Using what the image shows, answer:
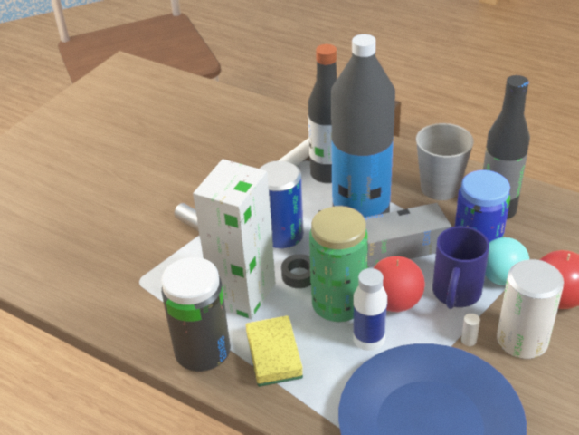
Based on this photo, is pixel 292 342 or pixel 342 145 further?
pixel 342 145

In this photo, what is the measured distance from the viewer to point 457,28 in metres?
3.587

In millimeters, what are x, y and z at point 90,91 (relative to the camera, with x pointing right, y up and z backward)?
(-382, 243, -1606)

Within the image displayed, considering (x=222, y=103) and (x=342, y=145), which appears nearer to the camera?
(x=342, y=145)

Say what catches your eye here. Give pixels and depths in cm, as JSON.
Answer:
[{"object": "bottle", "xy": [322, 114], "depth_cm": 127.7}]

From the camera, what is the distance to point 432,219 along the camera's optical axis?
3.980 ft

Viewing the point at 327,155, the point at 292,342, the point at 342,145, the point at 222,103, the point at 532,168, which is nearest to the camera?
the point at 292,342

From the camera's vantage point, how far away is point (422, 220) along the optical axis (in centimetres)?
121.3

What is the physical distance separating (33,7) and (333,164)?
3.016 meters

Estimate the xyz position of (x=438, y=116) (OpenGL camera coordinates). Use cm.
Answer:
(55.3, 37.5, -310.8)

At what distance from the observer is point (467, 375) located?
1.051m

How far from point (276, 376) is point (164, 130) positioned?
1.974 ft

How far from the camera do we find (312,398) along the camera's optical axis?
3.443 feet

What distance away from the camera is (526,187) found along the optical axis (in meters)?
1.337

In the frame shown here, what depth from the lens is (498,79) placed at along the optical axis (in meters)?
3.277

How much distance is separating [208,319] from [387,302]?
248 mm

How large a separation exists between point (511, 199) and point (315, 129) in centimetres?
31.7

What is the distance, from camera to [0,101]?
3317 mm
